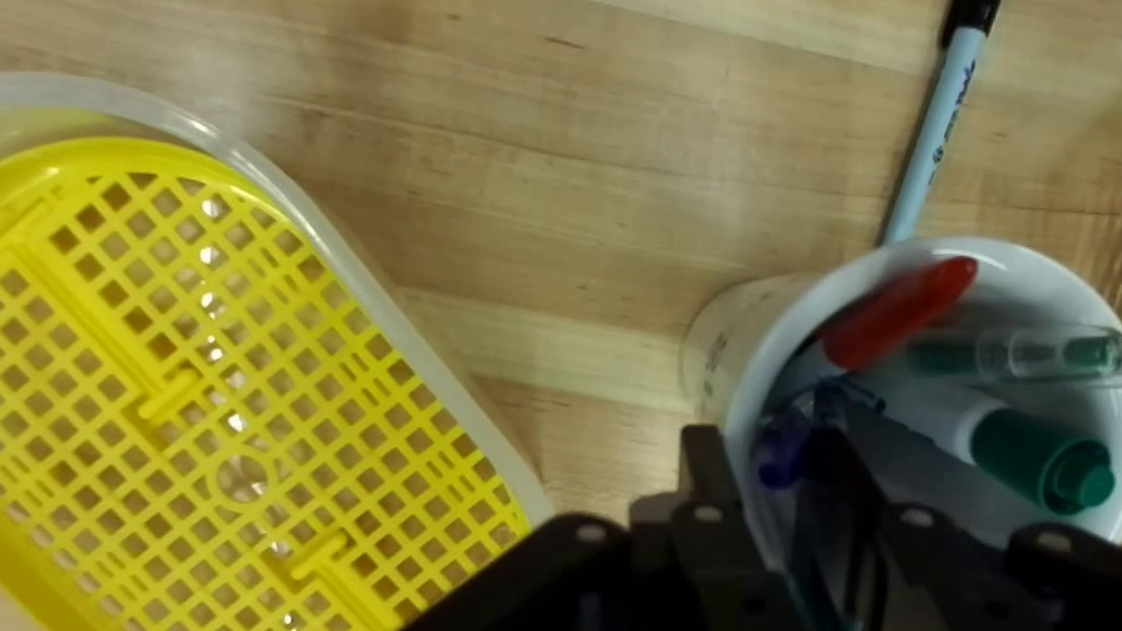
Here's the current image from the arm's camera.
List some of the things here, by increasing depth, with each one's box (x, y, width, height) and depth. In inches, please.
- green marker: [838, 372, 278, 143]; 6.3 in
- red marker: [767, 257, 210, 150]; 6.7 in
- purple marker: [758, 382, 86, 108]; 6.8 in
- light blue marker: [882, 0, 118, 245]; 10.7 in

